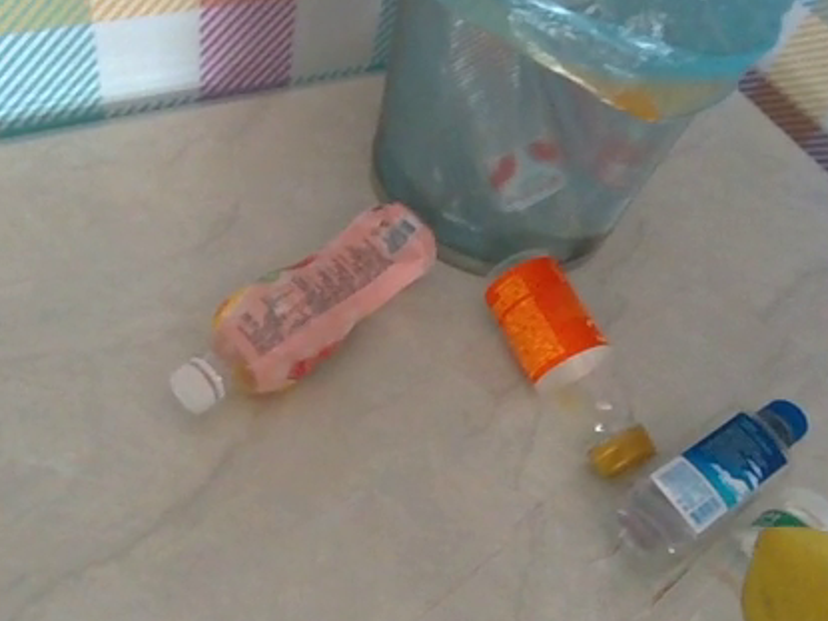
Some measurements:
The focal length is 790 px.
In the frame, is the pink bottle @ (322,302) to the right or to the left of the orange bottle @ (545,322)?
Left.

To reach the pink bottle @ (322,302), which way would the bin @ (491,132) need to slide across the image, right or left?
Left.

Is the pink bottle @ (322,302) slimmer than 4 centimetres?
No.

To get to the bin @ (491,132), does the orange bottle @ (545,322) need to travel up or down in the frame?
Up.

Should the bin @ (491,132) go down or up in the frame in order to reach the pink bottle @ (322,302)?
Down.

